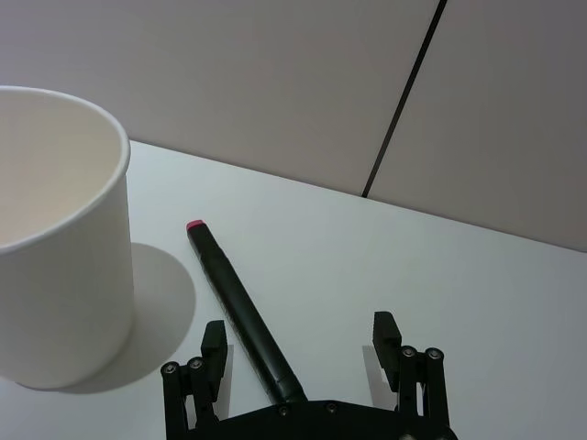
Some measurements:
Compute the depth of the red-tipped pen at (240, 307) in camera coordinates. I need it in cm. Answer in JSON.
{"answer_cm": 20.0}
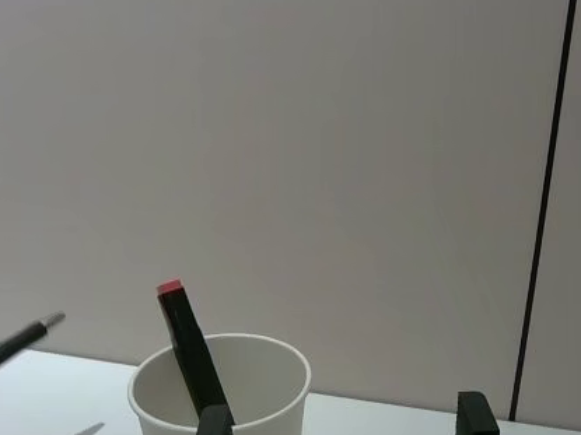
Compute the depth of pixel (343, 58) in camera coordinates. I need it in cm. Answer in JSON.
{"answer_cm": 36.3}
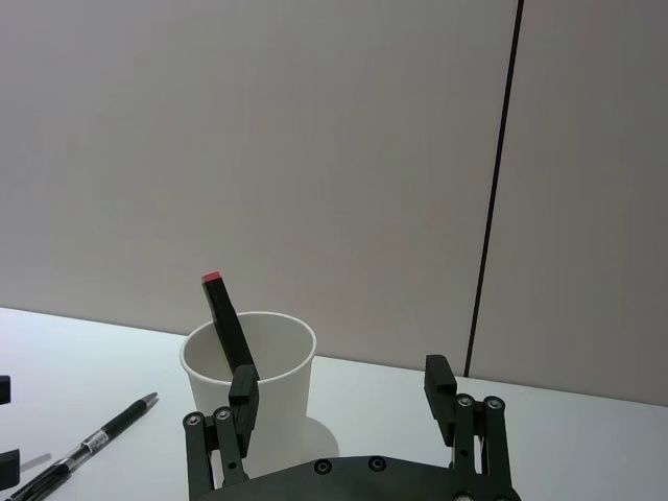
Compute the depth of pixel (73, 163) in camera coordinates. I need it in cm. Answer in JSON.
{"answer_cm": 44.3}
